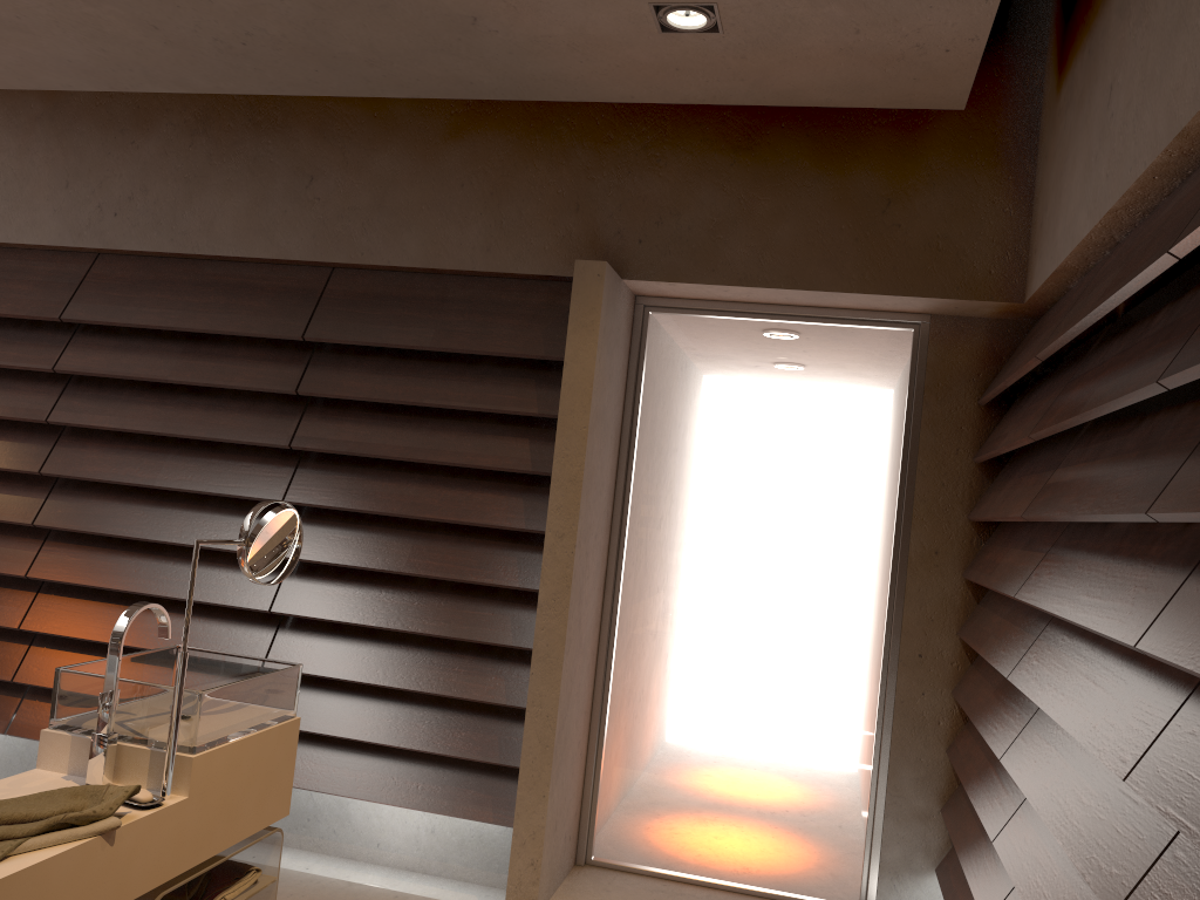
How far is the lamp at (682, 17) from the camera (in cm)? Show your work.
Edge pixels: (656, 19), (718, 18)
Real size: about 15.6 cm
Apparent size = sqrt((718 - 656)^2 + (19 - 18)^2) = 62 px
Focal length: about 1040 px
Distance = focal length * real size / apparent size = 1040 * 15.6 / 62 = 261.7 cm
